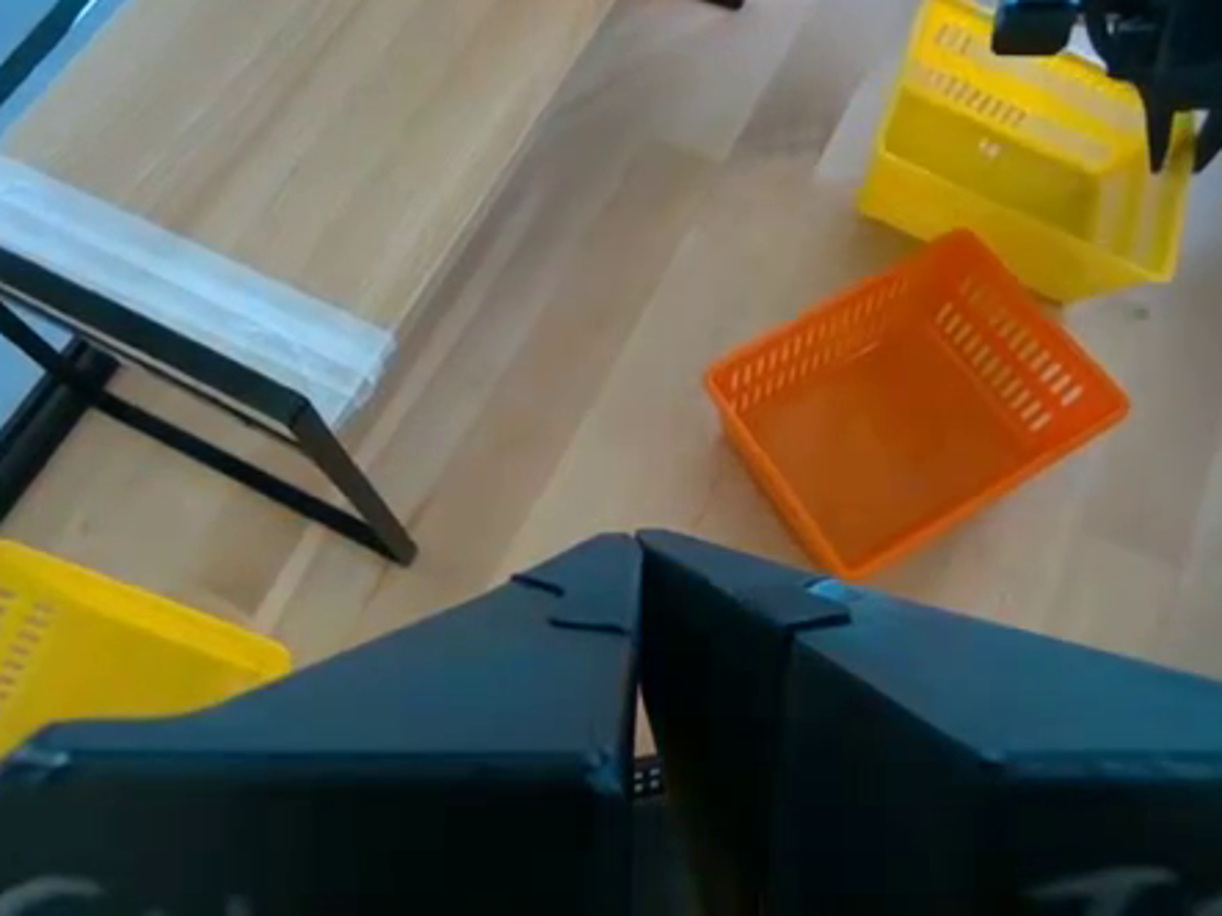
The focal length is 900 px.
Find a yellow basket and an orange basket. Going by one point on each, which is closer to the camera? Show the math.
Yellow basket: pixel (1008, 161), depth ≈ 50.6 cm
Orange basket: pixel (922, 393), depth ≈ 45.2 cm
Comparison: 45.2 < 50.6
Answer: orange basket
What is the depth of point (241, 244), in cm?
34.0
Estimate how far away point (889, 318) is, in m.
0.452
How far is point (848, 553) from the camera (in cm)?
42.3
